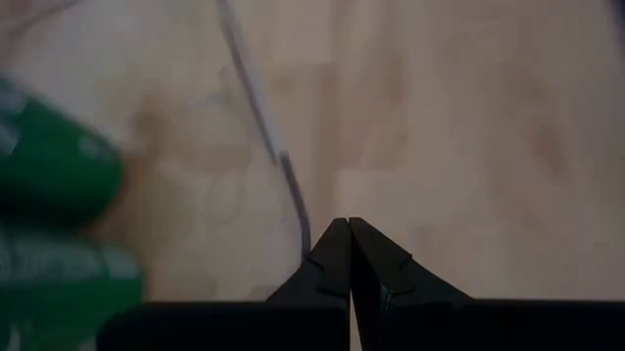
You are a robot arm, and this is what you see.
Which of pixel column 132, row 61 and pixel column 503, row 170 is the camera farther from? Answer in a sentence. Between pixel column 132, row 61 and pixel column 503, row 170, the object deeper in the scene is pixel column 132, row 61.
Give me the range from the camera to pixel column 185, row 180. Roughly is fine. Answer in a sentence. Looking through the camera, pixel column 185, row 180 is about 8 inches away.
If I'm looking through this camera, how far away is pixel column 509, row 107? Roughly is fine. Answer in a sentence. Pixel column 509, row 107 sits 8 inches from the camera.
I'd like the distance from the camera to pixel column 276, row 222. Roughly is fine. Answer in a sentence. The distance from the camera to pixel column 276, row 222 is 8 inches.
